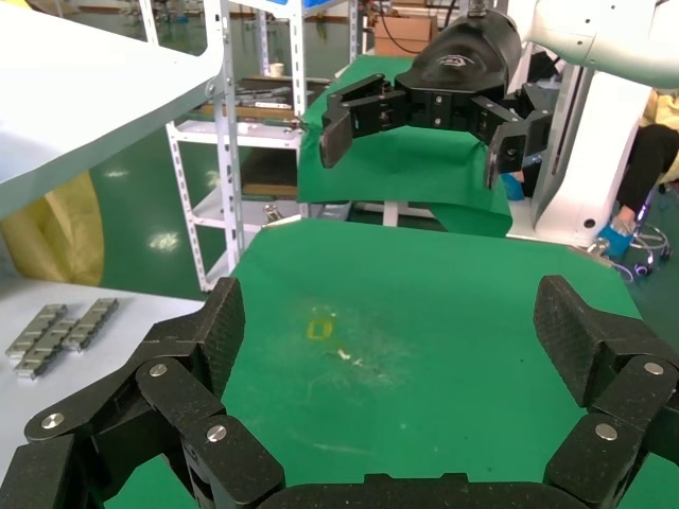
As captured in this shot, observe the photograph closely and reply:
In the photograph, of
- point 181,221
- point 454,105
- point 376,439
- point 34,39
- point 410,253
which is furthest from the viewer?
point 181,221

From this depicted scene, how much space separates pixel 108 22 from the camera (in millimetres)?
4387

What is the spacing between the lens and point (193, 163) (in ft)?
9.46

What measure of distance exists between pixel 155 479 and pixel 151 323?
1.167ft

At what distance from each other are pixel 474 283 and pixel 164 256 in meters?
1.70

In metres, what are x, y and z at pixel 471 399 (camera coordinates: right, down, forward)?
(0.141, 0.155, 0.485)

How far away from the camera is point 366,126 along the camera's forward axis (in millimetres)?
324

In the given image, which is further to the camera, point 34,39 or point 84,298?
point 84,298

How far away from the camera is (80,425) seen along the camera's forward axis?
93mm

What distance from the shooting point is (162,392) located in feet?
0.33

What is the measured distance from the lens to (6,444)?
21.41 inches

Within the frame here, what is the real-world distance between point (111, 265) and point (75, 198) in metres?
1.36

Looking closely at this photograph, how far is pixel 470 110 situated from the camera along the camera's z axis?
1.009 feet

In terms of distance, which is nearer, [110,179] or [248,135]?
[248,135]

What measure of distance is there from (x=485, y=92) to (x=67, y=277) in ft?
2.58

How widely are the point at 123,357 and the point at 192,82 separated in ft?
1.30

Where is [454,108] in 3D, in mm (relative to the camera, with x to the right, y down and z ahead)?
(79, -100, 314)

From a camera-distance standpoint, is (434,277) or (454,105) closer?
(454,105)

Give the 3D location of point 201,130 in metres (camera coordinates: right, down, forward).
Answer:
(-0.432, -0.387, 1.464)

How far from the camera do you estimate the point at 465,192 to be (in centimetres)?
132.9

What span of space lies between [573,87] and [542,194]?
424mm

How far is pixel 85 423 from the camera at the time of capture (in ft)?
0.31

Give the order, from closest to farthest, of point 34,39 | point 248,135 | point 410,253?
point 34,39
point 410,253
point 248,135
